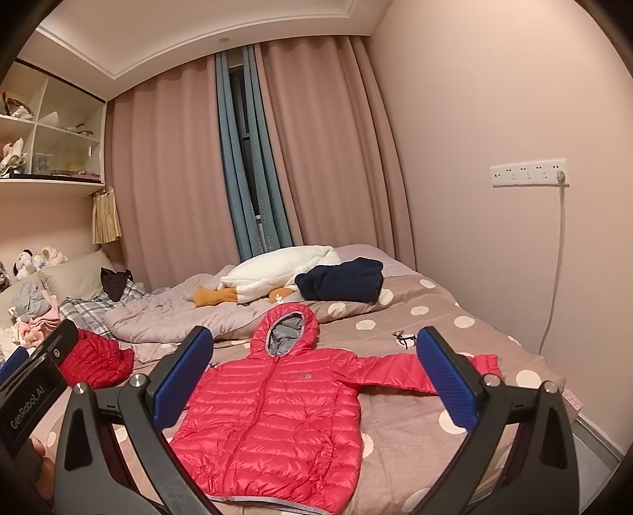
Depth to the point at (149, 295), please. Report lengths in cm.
Close to 124.3 cm.
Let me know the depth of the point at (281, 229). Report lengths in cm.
Close to 158.9 cm.
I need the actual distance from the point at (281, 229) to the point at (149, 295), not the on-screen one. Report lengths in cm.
Looks like 97.6 cm.
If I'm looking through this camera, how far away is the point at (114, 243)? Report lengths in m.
Close to 1.462 m.
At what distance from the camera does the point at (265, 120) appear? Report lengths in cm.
It's roughly 144.6 cm from the lens.
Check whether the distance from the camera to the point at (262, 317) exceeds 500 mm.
yes
